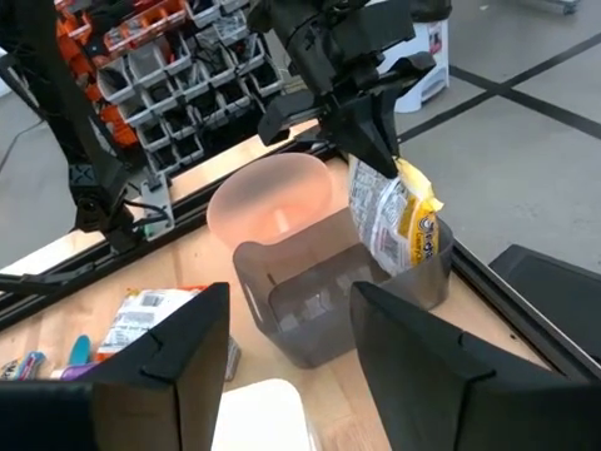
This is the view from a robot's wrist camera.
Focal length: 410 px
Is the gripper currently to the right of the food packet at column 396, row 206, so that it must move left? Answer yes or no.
No
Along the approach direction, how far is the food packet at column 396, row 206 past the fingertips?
About 24.5cm
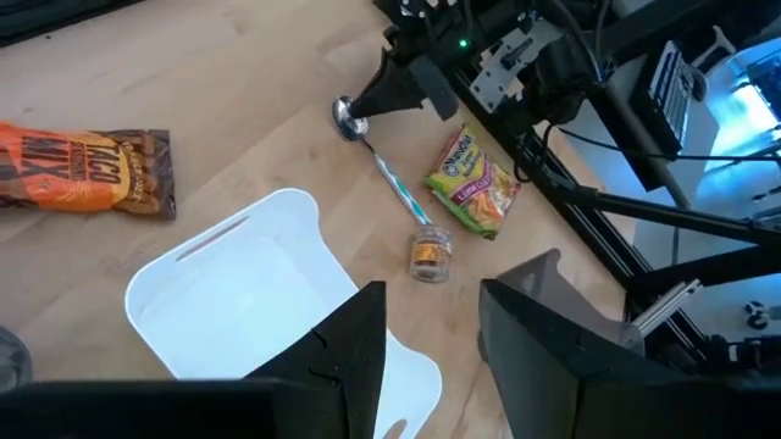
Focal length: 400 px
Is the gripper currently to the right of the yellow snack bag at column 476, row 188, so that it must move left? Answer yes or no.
No
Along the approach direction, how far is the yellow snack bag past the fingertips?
About 36.1cm
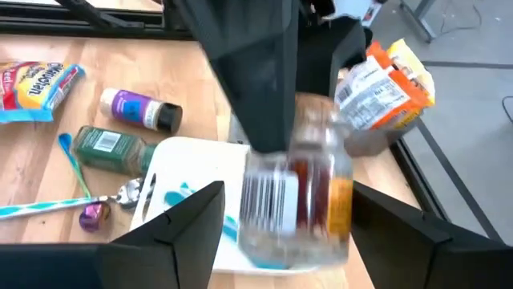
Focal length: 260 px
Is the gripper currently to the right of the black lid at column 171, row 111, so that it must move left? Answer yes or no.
Yes
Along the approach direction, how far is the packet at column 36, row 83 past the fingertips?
About 26.4cm
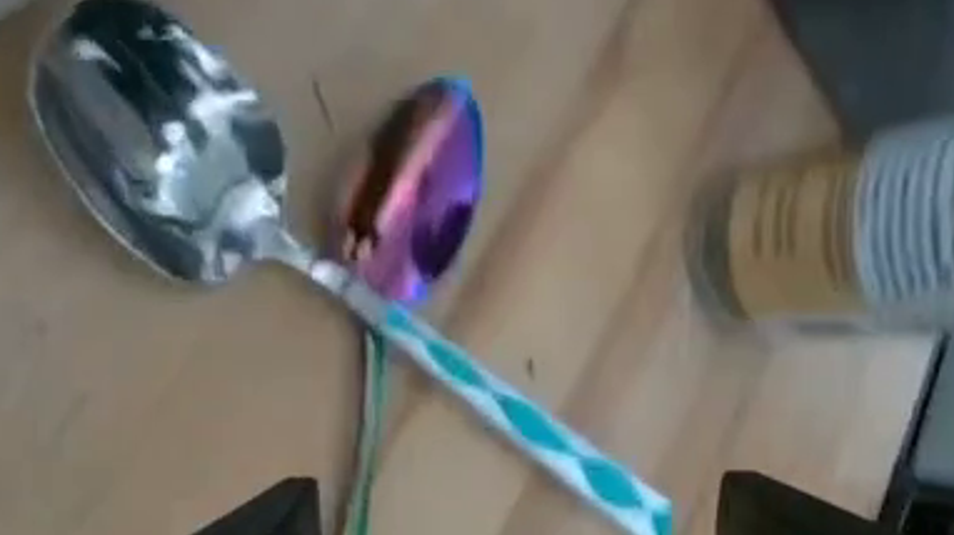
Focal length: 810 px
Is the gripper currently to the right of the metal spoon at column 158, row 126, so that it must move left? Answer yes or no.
Yes
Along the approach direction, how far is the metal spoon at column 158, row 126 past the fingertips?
About 4.3cm
